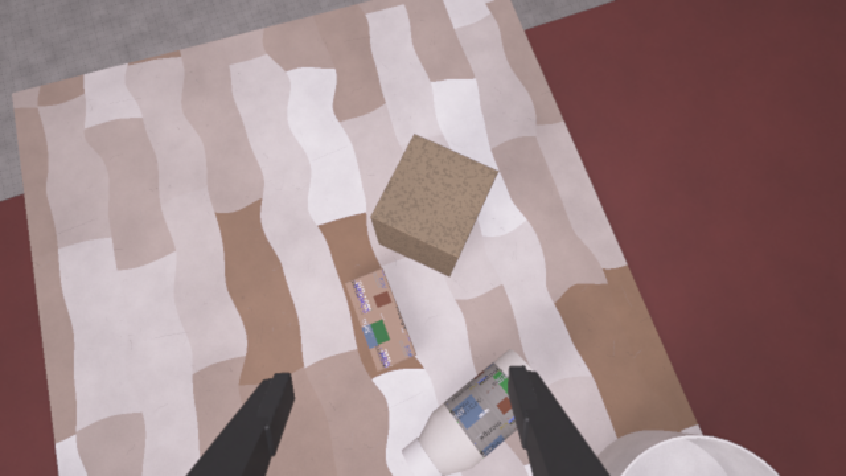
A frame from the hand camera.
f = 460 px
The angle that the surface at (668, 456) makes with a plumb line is 90°.
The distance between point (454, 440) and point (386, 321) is 9.3 cm.
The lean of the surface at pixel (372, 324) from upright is 90°.
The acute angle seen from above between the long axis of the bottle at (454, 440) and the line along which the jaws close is 36°.
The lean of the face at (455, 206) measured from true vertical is 90°.
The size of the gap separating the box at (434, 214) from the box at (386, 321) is 1.7 cm.
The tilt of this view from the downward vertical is 14°.
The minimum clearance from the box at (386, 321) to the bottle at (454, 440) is 3.7 cm.
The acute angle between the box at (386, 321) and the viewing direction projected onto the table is 27°.
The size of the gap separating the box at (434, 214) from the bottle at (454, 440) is 6.7 cm.
